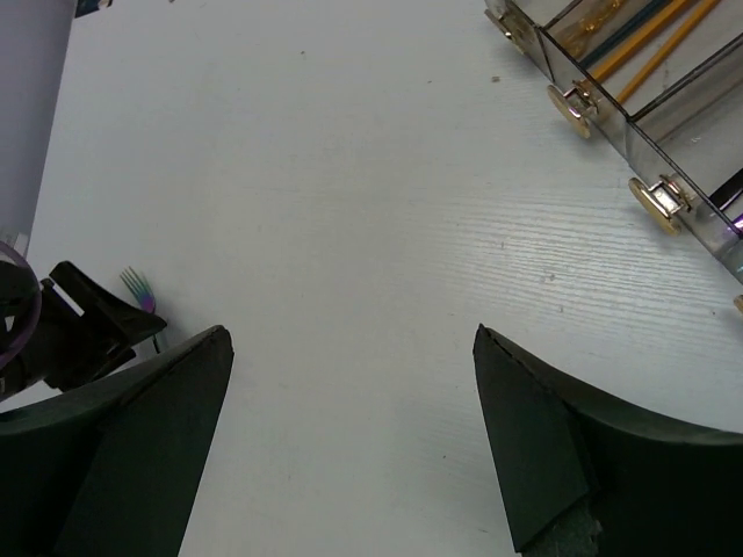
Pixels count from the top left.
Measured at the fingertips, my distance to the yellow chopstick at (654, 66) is 27.8 cm.
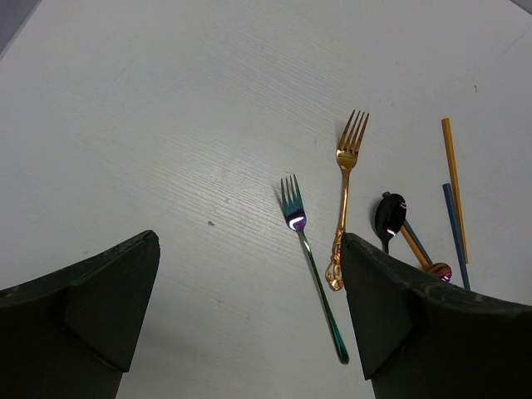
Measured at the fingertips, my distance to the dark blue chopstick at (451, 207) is 35.3 cm.
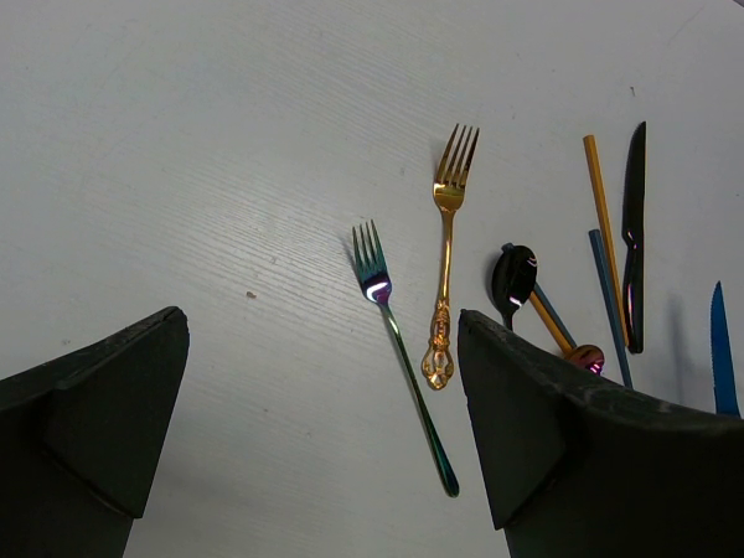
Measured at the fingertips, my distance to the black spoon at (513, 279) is 26.5 cm.
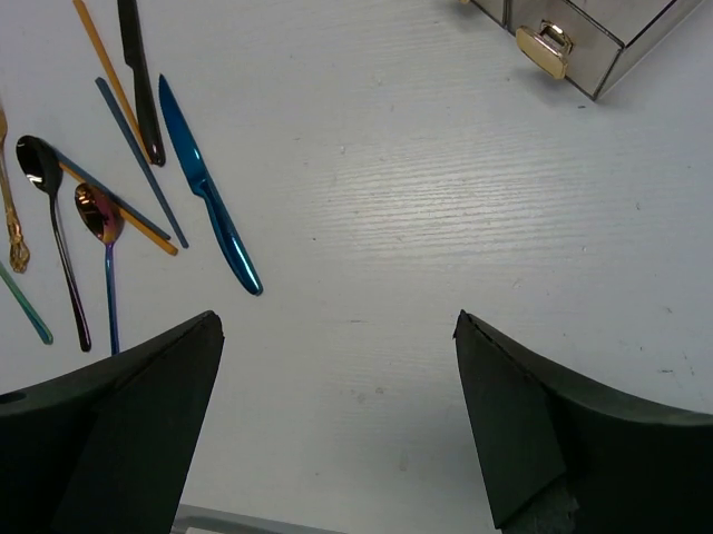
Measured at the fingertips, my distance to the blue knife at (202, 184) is 26.1 cm.
